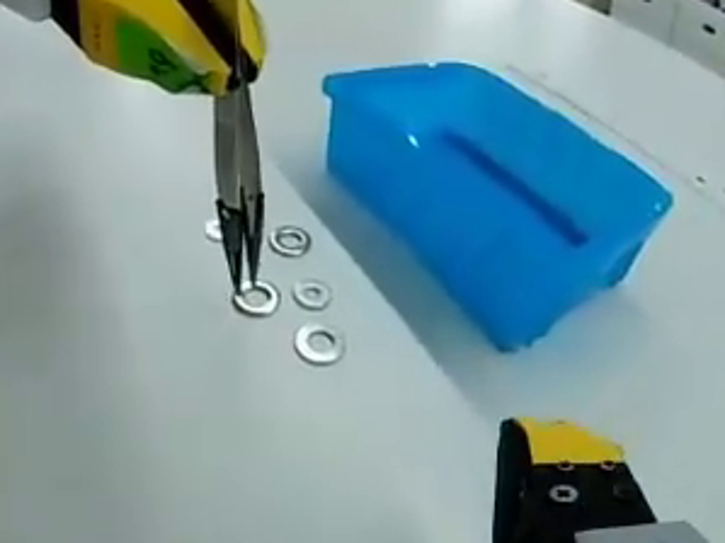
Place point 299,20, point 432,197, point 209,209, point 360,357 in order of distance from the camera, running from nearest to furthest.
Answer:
point 360,357 → point 432,197 → point 209,209 → point 299,20

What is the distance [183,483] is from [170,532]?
0.017m

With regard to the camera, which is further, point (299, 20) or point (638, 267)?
point (299, 20)

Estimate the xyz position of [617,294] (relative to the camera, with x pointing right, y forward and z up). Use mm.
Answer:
(137, 249, -16)

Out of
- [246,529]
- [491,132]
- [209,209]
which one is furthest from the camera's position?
[491,132]

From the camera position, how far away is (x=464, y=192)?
20.3 cm

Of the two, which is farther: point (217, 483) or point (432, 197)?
point (432, 197)

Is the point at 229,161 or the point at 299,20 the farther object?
the point at 299,20

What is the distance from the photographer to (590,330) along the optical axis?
0.227 metres

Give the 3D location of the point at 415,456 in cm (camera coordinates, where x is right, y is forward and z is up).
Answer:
(2.1, 16.7, -6.3)

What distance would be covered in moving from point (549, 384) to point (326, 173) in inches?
6.48

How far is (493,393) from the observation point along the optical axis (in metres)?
0.193

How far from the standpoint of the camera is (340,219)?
25.5 cm

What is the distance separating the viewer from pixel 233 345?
18.7cm

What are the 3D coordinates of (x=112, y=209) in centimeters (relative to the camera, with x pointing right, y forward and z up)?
(-12.1, 22.8, 2.9)

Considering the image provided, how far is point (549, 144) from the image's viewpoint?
0.926 ft

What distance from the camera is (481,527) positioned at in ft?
0.498

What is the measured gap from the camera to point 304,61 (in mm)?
410

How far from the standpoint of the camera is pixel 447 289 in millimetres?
229

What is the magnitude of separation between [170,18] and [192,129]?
0.633 feet

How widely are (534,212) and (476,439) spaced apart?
153mm

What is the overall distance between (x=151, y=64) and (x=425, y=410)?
146 millimetres

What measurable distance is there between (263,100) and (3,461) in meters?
0.287
